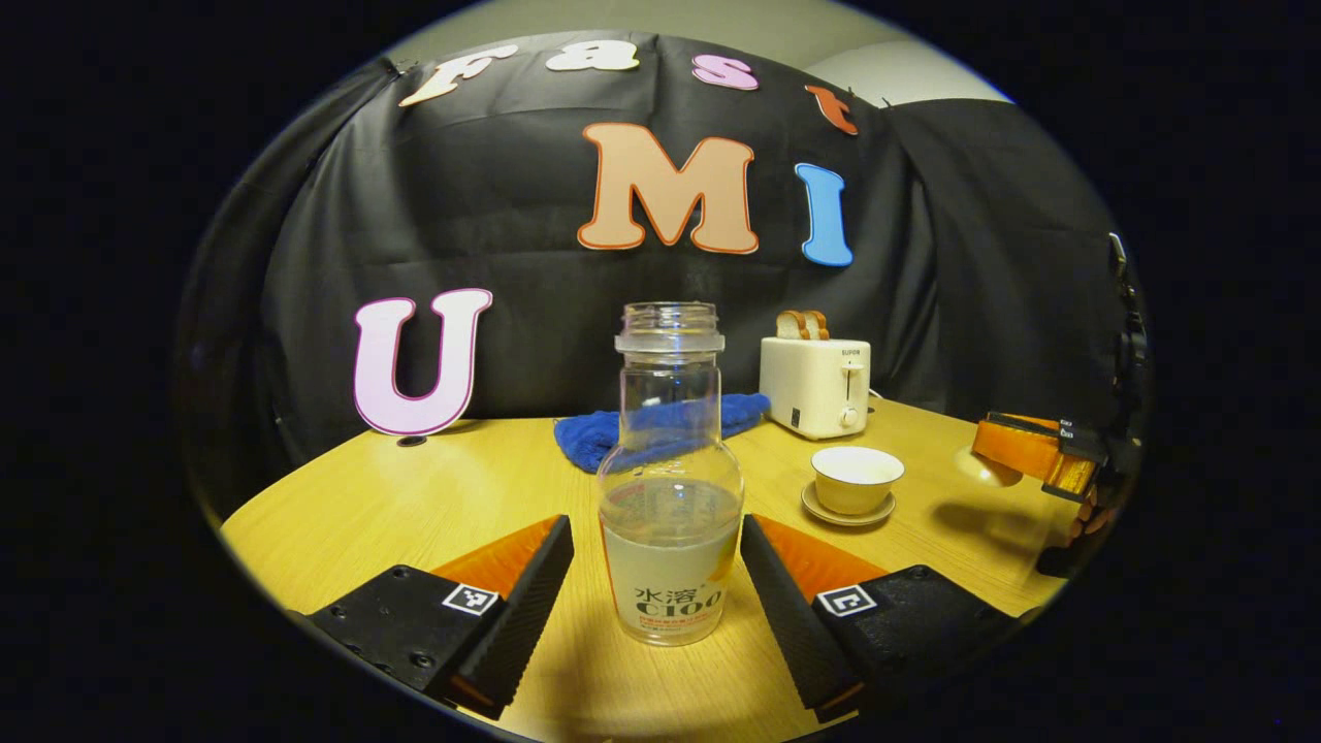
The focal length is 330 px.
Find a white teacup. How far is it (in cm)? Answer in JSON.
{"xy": [860, 471], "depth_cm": 23.9}
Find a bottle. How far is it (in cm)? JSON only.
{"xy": [667, 476], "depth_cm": 10.5}
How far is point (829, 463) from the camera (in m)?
0.252
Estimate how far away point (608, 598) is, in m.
0.165
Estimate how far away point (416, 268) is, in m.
0.461
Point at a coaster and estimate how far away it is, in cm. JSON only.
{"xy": [818, 509], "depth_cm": 23.4}
